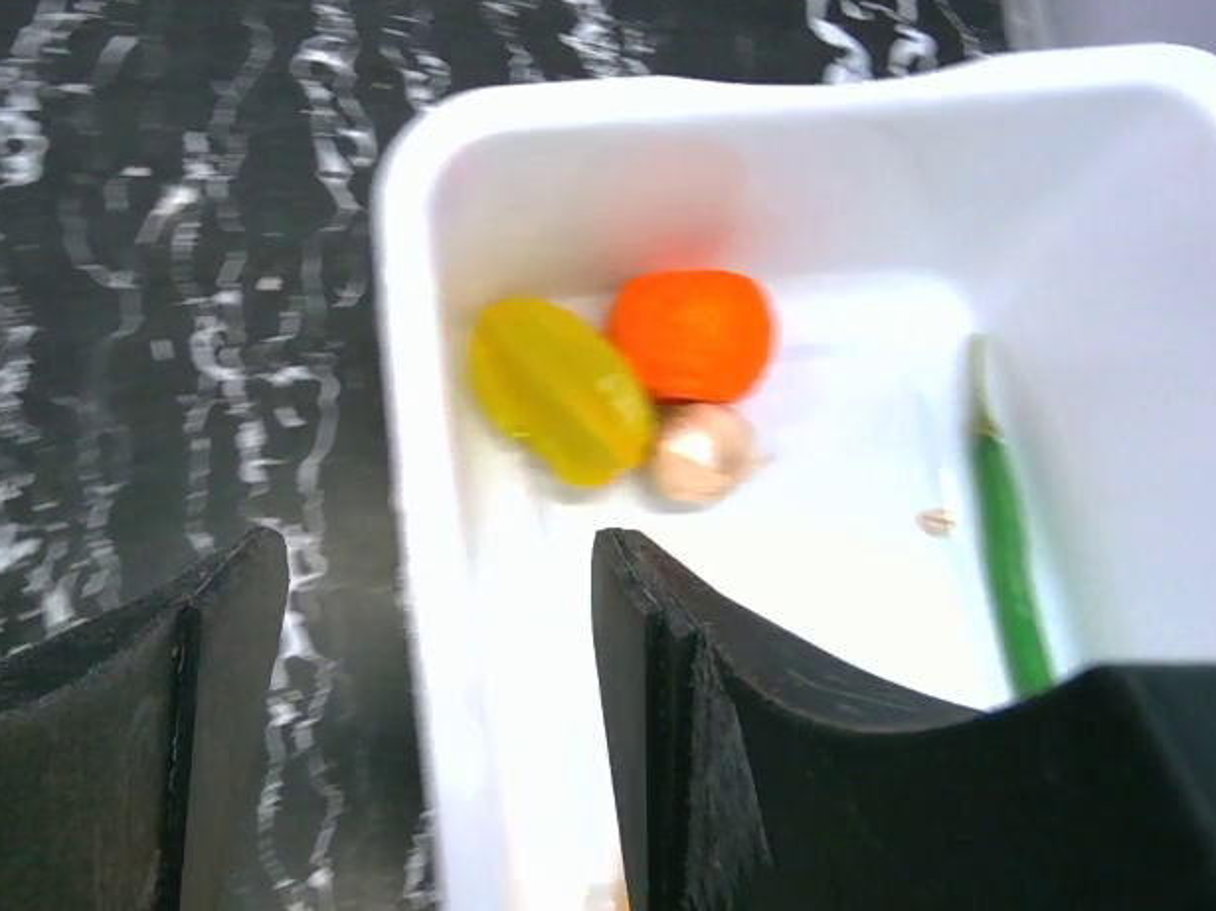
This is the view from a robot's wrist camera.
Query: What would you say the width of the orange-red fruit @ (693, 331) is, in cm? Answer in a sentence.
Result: The estimated width of the orange-red fruit @ (693, 331) is 7.1 centimetres.
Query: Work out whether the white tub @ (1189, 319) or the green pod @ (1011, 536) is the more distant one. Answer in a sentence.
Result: Comparing the white tub @ (1189, 319) with the green pod @ (1011, 536), the object at greater depth is the green pod.
